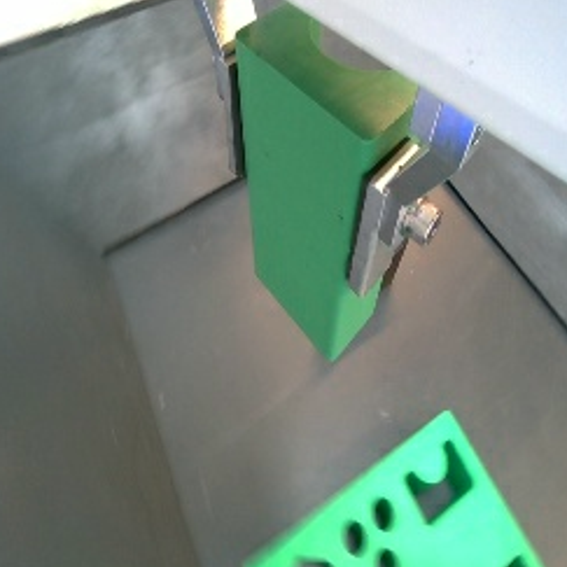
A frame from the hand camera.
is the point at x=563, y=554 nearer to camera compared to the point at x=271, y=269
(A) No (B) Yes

A

